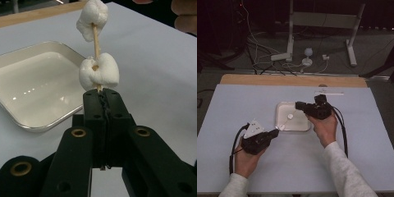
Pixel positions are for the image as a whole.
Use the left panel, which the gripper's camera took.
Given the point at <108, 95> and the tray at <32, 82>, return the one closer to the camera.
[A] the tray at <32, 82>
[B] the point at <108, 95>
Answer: B
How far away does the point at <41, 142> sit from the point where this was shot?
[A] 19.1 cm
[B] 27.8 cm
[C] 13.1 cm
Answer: A
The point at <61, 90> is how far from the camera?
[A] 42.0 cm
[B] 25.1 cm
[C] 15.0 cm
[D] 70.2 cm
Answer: B
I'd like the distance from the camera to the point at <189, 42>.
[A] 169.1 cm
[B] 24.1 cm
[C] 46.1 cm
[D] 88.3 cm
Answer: C
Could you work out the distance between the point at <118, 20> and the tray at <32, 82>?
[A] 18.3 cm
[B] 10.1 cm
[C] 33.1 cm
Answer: C
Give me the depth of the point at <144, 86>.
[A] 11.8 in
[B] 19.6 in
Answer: A
